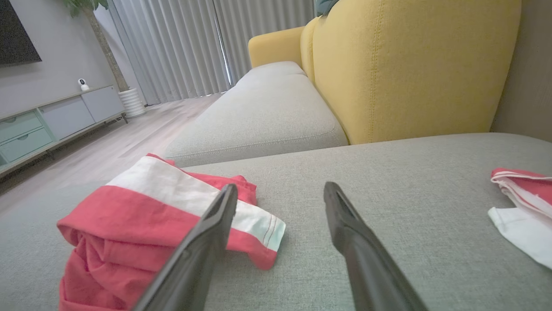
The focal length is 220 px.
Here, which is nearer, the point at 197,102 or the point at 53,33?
the point at 53,33

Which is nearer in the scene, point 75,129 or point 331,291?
point 331,291

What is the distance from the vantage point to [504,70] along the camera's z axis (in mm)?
424

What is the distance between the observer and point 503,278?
0.146m

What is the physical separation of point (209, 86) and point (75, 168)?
95.40 inches

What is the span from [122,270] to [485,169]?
0.405 m

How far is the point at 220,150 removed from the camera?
600mm

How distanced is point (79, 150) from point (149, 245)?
9.030 ft

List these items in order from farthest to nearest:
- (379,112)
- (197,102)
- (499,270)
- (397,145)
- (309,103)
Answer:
(197,102) → (309,103) → (379,112) → (397,145) → (499,270)

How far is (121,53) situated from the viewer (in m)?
3.327

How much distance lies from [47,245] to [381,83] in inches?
24.77

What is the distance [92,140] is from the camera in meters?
2.384

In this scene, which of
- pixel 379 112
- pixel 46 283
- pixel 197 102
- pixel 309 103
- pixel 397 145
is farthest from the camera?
pixel 197 102

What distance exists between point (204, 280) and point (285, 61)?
8.968ft

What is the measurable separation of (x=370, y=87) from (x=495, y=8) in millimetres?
242

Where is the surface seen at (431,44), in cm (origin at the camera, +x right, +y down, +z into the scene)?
(29.1, -20.9, 41.0)

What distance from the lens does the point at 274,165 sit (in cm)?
36.6

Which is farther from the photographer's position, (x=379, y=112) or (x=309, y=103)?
(x=309, y=103)

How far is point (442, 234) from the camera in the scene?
7.42 inches

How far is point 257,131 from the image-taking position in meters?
0.619

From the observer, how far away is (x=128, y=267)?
15.7 cm

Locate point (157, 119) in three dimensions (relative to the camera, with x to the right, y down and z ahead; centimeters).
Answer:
(-148.7, -44.6, 275.1)

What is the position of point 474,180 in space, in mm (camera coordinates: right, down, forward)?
(237, 29, 248)
